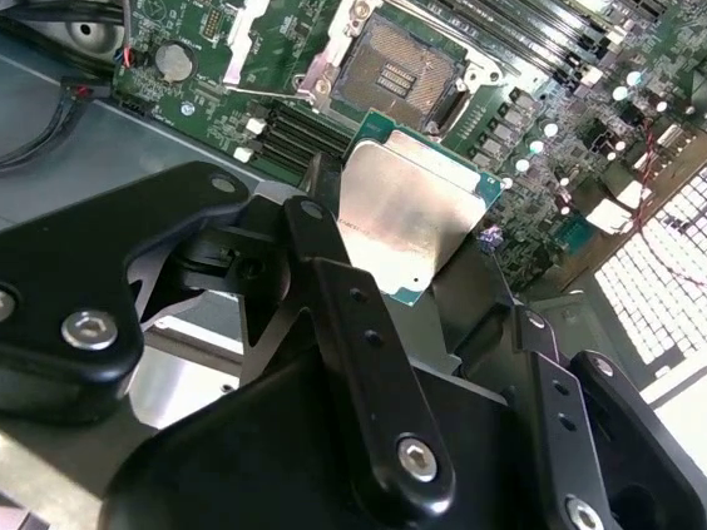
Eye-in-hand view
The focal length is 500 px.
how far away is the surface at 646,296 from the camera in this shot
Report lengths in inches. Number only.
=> 10.5
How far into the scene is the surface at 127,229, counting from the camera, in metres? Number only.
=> 0.081
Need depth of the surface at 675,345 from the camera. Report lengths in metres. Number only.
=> 0.239
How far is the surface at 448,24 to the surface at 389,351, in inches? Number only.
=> 9.1
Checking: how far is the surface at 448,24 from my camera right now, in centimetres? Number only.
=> 25.7
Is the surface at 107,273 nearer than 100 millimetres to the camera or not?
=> yes
